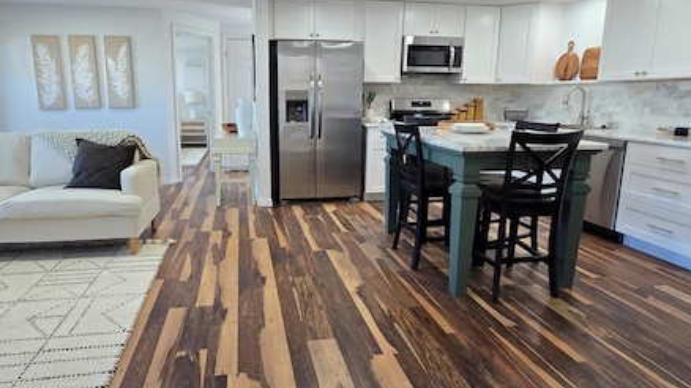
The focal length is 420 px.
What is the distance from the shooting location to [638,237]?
3.50m

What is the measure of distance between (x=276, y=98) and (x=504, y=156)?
2.72m

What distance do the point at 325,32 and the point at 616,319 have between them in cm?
370

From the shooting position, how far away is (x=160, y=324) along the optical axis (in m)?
2.22

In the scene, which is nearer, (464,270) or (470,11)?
(464,270)

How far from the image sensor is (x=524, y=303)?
102 inches

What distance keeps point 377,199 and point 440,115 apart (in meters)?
1.30

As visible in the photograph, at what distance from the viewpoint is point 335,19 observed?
4608 millimetres

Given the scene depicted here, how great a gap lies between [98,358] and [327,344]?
107 centimetres

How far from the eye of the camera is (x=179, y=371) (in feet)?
6.09

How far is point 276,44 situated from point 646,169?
3.45 meters

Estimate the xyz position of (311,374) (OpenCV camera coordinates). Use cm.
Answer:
(-16, 80, 188)

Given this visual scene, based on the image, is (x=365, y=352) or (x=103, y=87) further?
(x=103, y=87)

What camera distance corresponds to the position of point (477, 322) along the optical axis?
237 cm

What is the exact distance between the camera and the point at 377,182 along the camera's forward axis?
4914 millimetres

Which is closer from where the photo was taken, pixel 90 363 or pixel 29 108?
pixel 90 363

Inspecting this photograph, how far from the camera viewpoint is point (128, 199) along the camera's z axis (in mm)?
3035

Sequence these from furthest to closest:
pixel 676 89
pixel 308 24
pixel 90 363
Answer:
pixel 308 24, pixel 676 89, pixel 90 363

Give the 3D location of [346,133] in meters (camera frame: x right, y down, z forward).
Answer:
(-0.01, -0.69, 4.71)

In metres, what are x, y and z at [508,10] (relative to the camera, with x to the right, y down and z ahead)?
(1.88, -2.15, 4.97)

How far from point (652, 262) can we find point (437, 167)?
172 cm

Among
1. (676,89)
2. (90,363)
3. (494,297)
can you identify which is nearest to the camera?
(90,363)

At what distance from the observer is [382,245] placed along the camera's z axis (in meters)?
3.49
